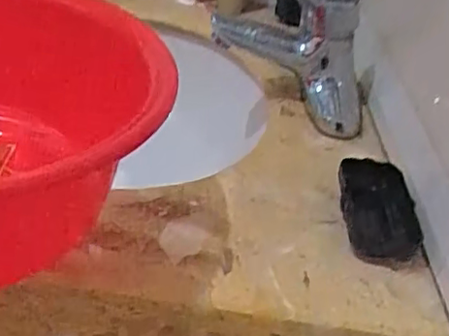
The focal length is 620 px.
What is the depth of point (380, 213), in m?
0.473
